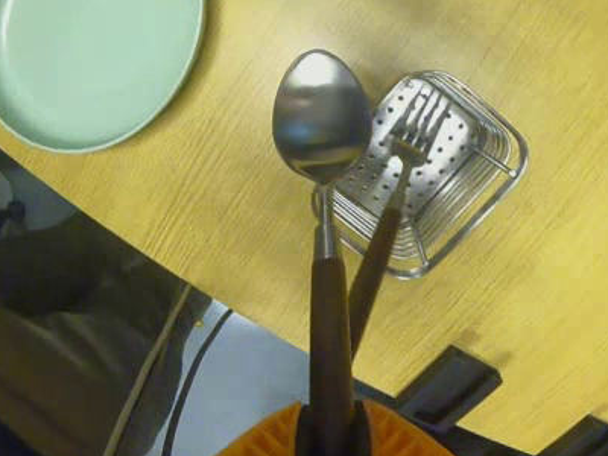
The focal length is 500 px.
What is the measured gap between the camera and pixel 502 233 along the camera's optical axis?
1.118 ft

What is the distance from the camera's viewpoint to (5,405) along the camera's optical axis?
0.37 metres

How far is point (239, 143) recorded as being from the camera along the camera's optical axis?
0.34 meters

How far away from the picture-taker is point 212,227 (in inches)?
14.19

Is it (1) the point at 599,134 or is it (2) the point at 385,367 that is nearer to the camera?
(1) the point at 599,134

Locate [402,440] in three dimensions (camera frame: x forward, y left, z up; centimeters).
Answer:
(11.1, -2.3, -6.0)

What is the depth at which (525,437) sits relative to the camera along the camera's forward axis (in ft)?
1.29

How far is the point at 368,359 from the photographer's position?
1.296 ft

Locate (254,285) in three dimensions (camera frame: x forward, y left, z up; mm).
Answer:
(370, 37, -49)

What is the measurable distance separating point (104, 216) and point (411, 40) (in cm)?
27.3

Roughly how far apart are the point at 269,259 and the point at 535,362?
0.24m

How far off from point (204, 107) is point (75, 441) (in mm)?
377

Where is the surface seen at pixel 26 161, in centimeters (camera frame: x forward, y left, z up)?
(37.2, 23.5, 6.2)

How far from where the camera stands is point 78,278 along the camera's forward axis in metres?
0.71

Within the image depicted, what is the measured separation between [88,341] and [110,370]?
1.85 inches

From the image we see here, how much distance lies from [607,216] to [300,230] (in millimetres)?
228

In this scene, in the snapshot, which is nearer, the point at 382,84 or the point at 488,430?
the point at 382,84

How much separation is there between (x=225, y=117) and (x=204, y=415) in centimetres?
119.6

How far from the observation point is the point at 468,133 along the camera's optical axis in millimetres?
315

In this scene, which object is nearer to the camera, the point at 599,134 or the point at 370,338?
the point at 599,134

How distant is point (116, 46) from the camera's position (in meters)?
0.32
